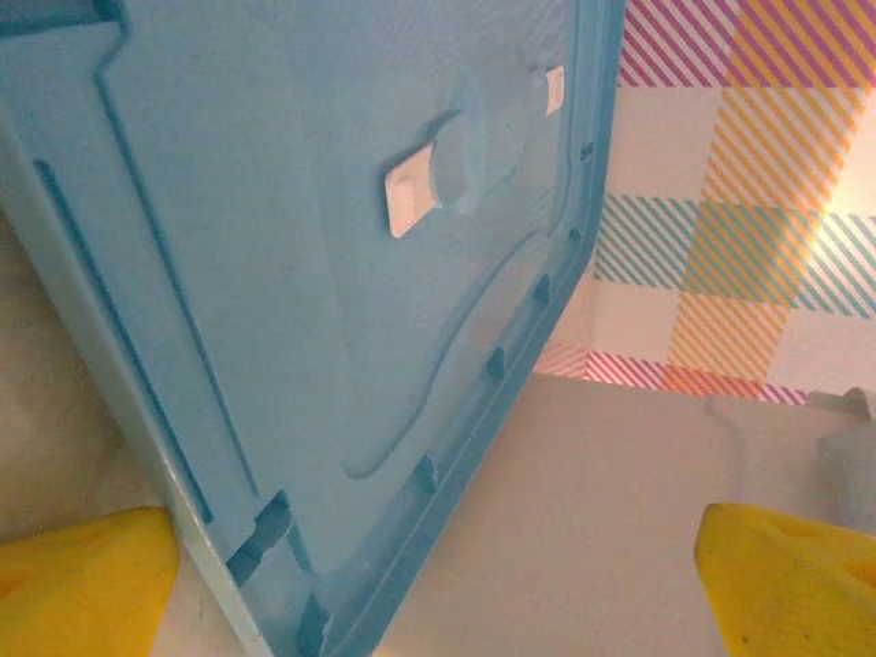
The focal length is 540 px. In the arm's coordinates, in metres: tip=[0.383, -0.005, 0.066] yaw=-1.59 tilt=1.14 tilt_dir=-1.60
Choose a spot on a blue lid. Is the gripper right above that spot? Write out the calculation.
Blue lid: pixel (303, 274)
Spot straight below the gripper: (220, 457)
Error right in the image ≈ 0.032 m
Error up in the image ≈ 0.030 m
Image right, in the arm's axes = (cos(yaw), sin(yaw)) = (cos(-1.59), sin(-1.59)) = (-0.019, -1.000)
Image up, in the arm's axes = (-sin(yaw), cos(yaw)) = (1.000, -0.019)
Move = error right × image right + error up × image up = 0.032 × (-0.019, -1.000) + 0.030 × (1.000, -0.019) = (0.029, -0.033) m
Goal = tip + move = (0.383, -0.005) + (0.029, -0.033) = (0.412, -0.038) m
Length of the move = √(0.029² + (-0.033)²) = 0.044 m
Lined up (within 0.02 m)? 0.044 ≥ 0.02, so no
